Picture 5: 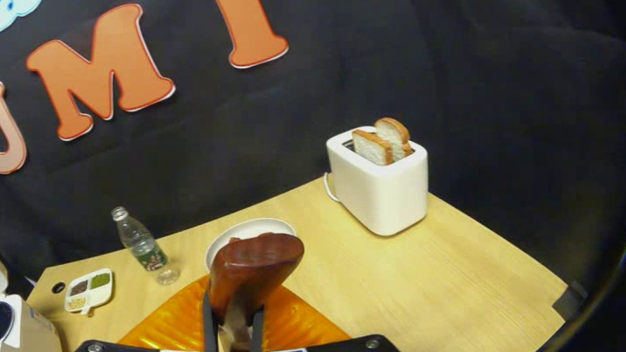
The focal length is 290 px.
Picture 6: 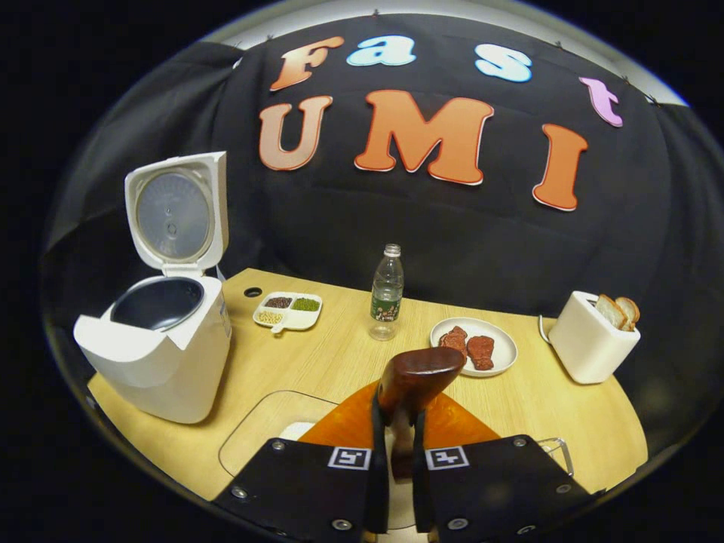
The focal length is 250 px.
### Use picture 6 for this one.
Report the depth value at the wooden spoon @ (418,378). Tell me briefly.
0.080 metres from the camera.

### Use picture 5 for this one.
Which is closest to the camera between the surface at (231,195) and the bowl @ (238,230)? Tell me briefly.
Going with the bowl @ (238,230).

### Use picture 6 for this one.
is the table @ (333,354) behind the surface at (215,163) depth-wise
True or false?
True.

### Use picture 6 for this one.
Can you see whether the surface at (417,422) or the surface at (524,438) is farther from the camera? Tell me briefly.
The surface at (417,422).

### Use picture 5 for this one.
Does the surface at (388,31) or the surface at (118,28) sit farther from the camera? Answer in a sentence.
That's the surface at (388,31).

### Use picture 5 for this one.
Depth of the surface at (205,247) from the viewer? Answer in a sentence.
The camera is 0.629 metres from the surface at (205,247).

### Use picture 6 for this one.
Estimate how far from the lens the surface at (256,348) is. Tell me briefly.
Looks like 0.457 metres.

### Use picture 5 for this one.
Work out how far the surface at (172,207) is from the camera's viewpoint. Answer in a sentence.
That's 0.740 metres.

